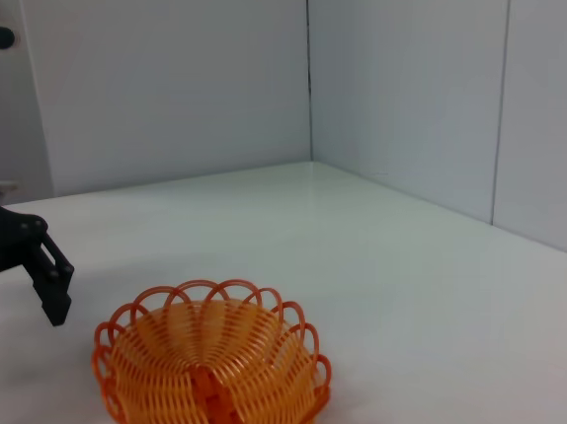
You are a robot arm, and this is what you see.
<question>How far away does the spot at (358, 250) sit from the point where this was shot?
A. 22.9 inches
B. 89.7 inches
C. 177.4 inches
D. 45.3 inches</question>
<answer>A</answer>
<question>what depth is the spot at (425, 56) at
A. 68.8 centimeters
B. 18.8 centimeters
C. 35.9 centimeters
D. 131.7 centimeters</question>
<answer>A</answer>
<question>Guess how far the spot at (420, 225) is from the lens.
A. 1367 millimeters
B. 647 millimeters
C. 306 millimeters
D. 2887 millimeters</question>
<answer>B</answer>
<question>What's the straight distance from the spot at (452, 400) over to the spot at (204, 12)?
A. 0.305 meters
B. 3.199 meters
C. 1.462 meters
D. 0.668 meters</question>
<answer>D</answer>
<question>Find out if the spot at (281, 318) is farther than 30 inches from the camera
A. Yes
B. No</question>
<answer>B</answer>
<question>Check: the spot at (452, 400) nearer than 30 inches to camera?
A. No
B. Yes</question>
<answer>B</answer>
